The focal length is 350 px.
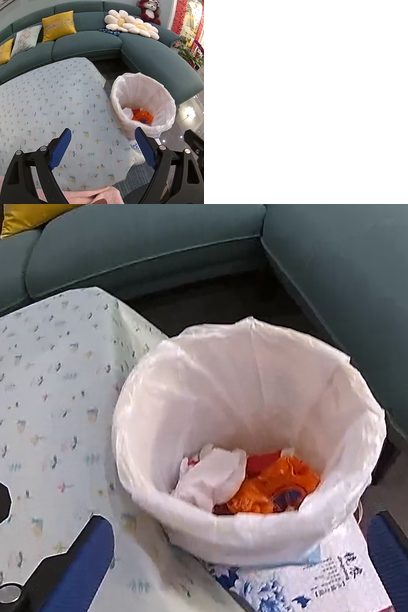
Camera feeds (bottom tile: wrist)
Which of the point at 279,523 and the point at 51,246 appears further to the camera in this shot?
the point at 51,246

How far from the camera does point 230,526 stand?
9.52 inches

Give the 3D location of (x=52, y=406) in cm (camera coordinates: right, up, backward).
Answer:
(-18.1, 0.4, -39.8)

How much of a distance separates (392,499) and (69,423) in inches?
27.05

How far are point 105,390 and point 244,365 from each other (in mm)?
170

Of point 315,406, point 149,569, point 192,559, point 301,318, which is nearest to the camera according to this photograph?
point 149,569

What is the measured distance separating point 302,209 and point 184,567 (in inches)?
33.68

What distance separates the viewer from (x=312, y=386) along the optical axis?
404 millimetres

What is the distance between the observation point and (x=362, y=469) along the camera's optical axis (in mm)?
262

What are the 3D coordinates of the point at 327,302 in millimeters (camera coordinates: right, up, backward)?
(233, 203, -630)

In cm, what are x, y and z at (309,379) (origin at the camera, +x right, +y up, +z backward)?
(12.3, 3.4, -40.1)

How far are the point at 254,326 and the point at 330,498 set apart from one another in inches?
8.87

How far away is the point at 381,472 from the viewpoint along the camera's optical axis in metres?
0.706

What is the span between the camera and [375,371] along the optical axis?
517 millimetres

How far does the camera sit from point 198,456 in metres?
0.495

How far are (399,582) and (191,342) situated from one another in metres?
0.342

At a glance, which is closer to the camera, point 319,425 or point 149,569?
point 149,569

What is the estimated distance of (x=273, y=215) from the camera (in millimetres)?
852

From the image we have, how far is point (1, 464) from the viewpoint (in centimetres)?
35.4

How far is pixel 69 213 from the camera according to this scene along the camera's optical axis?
1005 millimetres

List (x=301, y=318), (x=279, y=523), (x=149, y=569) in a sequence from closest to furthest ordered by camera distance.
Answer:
(x=279, y=523) < (x=149, y=569) < (x=301, y=318)

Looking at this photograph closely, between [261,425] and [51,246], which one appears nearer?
[261,425]

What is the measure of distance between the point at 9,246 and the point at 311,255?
936mm
